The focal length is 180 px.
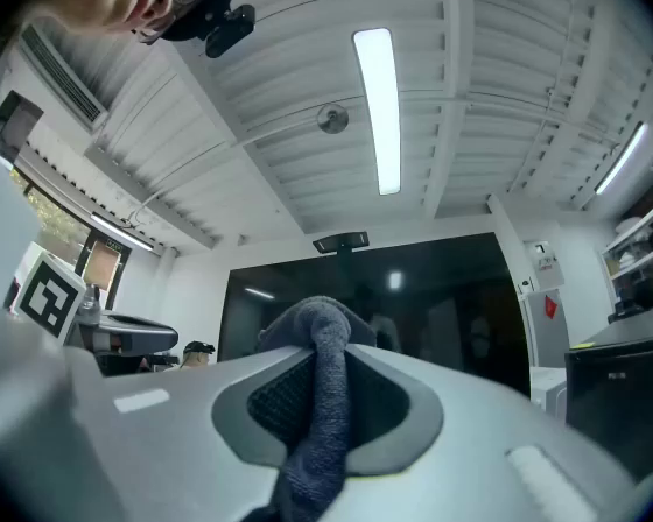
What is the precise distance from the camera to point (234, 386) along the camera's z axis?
0.173 feet

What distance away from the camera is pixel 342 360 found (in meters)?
0.091

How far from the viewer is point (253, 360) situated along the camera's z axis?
0.075 metres

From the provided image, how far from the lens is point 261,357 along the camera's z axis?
0.079 m

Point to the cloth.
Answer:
[318, 416]

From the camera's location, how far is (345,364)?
0.092m

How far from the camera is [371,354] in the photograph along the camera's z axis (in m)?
0.085

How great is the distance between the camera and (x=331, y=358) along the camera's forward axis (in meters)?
0.090

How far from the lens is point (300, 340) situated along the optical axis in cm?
10.9
